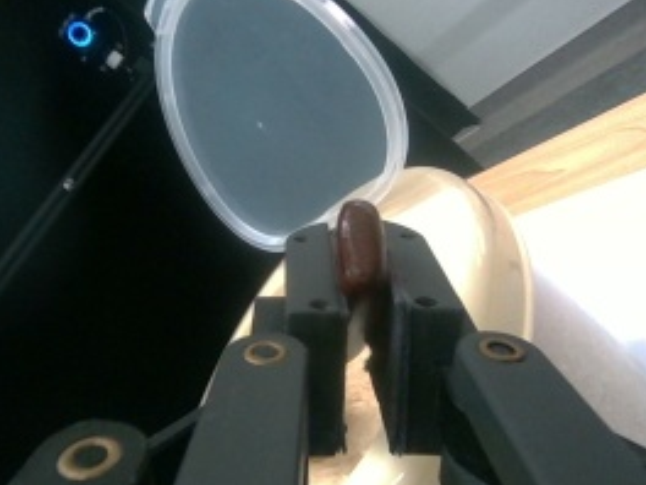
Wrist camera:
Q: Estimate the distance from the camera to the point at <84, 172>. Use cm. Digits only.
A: 119.9
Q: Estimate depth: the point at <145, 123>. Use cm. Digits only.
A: 131.5
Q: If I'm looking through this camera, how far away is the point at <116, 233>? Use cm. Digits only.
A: 121.0
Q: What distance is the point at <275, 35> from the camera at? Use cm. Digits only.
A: 21.1
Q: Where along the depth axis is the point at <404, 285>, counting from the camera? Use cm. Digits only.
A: 8.4
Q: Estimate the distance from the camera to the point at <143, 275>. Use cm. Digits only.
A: 122.5
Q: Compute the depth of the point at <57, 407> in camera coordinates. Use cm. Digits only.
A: 106.4
